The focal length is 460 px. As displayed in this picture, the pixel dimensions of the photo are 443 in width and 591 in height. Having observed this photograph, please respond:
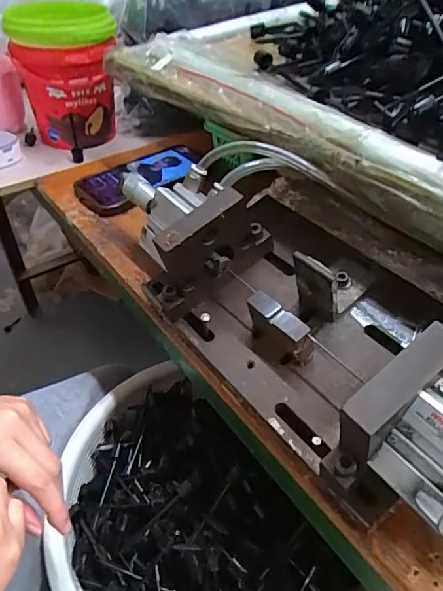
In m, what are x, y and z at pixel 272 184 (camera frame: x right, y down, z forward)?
(0.050, -0.107, 0.452)

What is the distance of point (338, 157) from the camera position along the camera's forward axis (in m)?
0.322

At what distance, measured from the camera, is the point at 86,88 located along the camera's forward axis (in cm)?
59.6

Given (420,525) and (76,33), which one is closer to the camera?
(420,525)

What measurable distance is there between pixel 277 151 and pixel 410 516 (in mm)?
260

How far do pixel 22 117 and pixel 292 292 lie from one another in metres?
0.549

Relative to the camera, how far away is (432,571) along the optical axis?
0.830 feet

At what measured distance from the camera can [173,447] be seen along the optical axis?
465 millimetres

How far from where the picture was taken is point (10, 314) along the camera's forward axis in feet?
4.651

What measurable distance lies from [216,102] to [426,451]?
32.1cm

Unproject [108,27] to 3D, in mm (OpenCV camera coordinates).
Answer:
(-144, -343, 594)

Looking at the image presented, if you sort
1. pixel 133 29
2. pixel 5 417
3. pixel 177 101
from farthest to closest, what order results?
pixel 133 29, pixel 177 101, pixel 5 417

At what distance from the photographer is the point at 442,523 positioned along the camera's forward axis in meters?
0.214

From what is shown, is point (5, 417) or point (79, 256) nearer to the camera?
point (5, 417)

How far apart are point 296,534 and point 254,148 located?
329 mm

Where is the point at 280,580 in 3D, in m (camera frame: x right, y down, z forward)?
(0.052, 0.253, 0.402)

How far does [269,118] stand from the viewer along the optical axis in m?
0.362

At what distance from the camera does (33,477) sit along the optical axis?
11.83 inches

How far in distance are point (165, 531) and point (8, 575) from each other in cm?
19.5

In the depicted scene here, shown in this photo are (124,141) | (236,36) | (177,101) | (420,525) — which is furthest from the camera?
(124,141)

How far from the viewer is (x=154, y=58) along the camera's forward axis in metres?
0.479

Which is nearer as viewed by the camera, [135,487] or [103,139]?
[135,487]

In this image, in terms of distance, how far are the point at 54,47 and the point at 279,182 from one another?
349 mm
